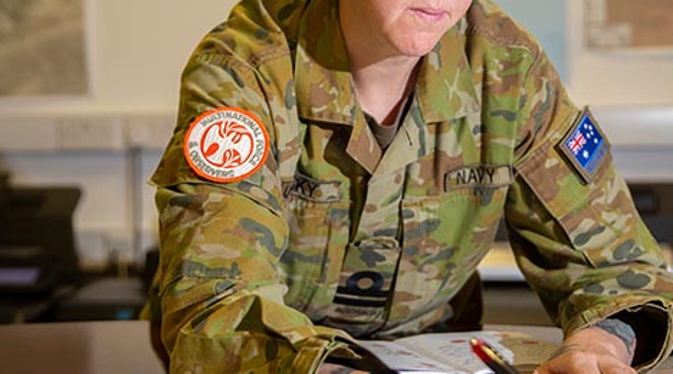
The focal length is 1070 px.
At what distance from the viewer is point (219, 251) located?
3.67 feet

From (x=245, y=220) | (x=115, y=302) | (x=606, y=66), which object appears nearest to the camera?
(x=245, y=220)

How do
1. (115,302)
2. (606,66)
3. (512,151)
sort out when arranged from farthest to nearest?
(606,66) > (115,302) > (512,151)

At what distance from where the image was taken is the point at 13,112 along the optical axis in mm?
3315

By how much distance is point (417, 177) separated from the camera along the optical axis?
1355mm

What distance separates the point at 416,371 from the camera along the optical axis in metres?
1.10

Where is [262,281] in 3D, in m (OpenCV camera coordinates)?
(-0.08, 0.10, 1.13)

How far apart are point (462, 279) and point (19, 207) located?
6.06 feet

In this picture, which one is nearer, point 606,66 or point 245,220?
point 245,220

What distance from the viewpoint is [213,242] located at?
112 centimetres

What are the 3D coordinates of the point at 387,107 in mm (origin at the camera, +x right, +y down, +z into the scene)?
(67, -105, 1392)

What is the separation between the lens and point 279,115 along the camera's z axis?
50.3 inches

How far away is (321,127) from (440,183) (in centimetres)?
17

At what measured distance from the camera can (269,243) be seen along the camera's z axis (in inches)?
46.2

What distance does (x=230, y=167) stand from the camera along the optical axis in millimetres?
1174

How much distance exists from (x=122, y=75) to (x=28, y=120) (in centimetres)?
31

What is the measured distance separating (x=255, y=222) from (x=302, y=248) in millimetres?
185

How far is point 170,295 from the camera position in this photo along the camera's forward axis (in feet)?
3.71

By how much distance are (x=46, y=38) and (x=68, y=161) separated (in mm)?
387

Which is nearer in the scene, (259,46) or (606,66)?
(259,46)

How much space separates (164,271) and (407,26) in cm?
39

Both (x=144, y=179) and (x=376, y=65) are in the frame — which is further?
(x=144, y=179)

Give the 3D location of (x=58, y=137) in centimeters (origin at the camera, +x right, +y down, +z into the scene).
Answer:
(-85, -15, 326)
